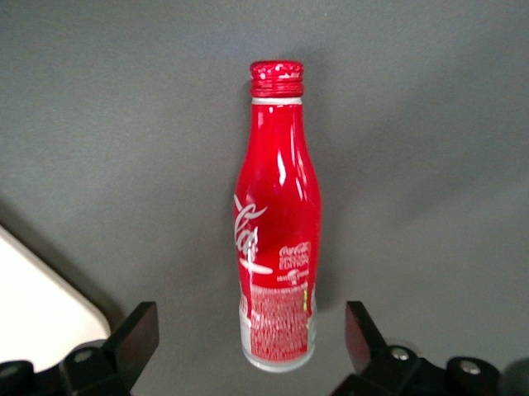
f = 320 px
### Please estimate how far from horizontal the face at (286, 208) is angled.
16 deg

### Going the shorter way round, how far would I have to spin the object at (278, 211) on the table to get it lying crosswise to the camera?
88 deg

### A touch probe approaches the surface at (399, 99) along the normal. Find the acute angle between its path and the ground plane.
90 deg

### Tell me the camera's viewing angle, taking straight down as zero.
19 deg

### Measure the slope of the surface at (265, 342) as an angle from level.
23 deg

